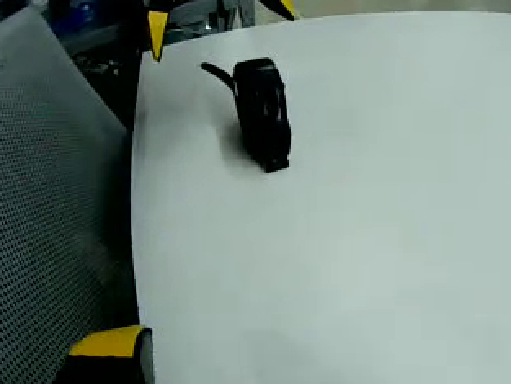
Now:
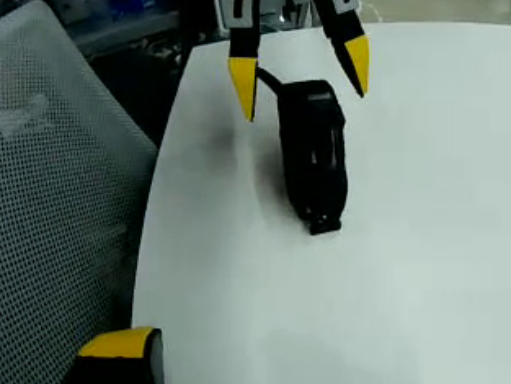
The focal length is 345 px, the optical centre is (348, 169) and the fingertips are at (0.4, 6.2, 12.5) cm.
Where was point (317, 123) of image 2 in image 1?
[265, 87]
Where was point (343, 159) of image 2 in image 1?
[286, 114]
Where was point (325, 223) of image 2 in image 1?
[277, 163]
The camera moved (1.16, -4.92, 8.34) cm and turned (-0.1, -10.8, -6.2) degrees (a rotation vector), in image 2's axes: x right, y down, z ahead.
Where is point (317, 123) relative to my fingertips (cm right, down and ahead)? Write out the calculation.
Same point in image 1: (265, 87)
Lens distortion: too large to triangulate
Depth by eye ≈ 22.9 cm
Right of the camera = (x - centre x) × depth / focal length = (317 - 348) × 22.9 / 345 = -2.1 cm
Down from the camera = (y - centre y) × depth / focal length = (123 - 169) × 22.9 / 345 = -3.1 cm
Offset = (right, down, depth) - fingertips = (-2.1, -3.1, 22.9) - (0.4, 6.2, 12.5) = (-2.5, -9.3, 10.4) cm
Would the fingertips close on that exact spot? no
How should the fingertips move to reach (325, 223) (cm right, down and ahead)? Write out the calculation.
Same point in image 1: (277, 163)
Lens distortion: small
Corrected for the turn = (277, 163) rotated by (0.1, 10.8, 6.2) degrees = (344, 159)
Disparity in y = 159 - 223 = -64 px
Pixels from centre = 159 - 169 = -10 px
Depth = (focal length × move down - pixels from centre × move ahead) / disparity = (345 × (-4.92) - (-10) × 8.34) / (-64) = (-1697.4 - (-83.4)) / (-64) = -1614 / (-64) = 25.2 cm
Right of the camera = (x - centre x) × depth / focal length = (325 - 348) × 25.2 / 345 = -1.7 cm
Down from the camera = (y - centre y) × depth / focal length = (223 - 169) × 25.2 / 345 = 3.9 cm
Offset = (right, down, depth) - fingertips = (-1.7, 3.9, 25.2) - (0.4, 6.2, 12.5) = (-2.1, -2.3, 12.7) cm
Would the fingertips close on that exact spot? no
